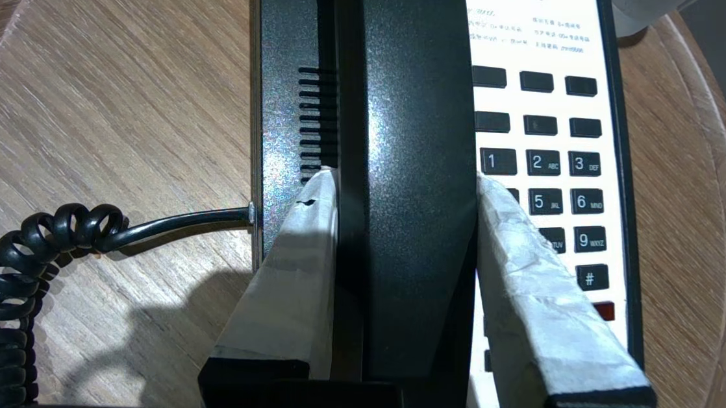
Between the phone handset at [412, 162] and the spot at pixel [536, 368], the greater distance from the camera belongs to the phone handset at [412, 162].
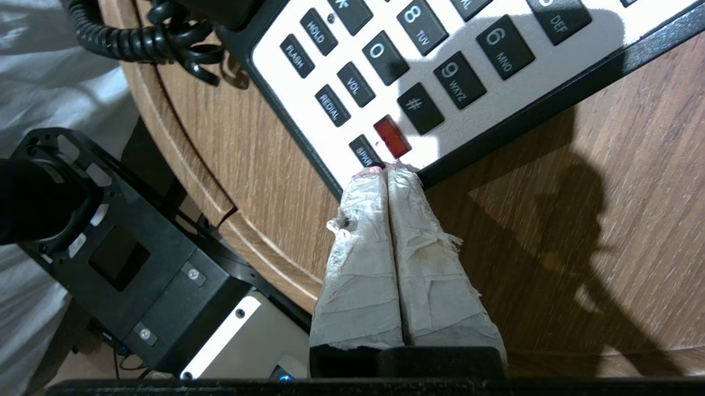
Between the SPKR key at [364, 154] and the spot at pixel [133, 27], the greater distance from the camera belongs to the spot at pixel [133, 27].
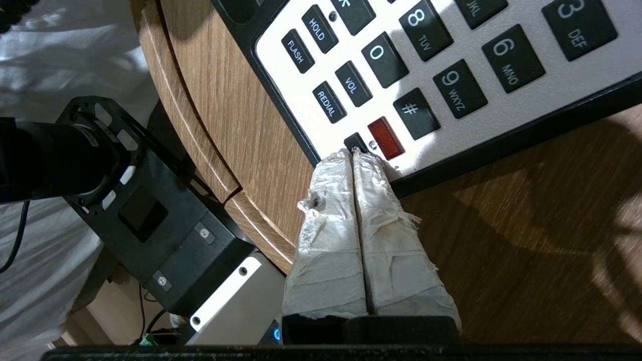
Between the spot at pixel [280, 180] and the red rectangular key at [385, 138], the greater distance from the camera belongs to the spot at pixel [280, 180].
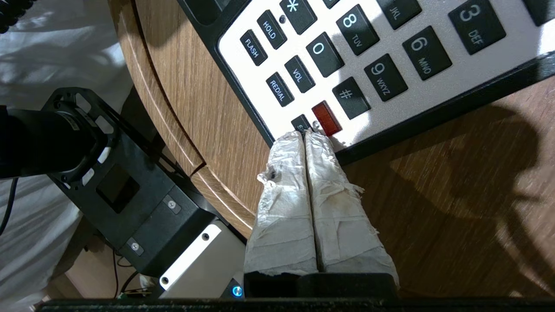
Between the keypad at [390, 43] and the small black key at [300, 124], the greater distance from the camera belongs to the small black key.
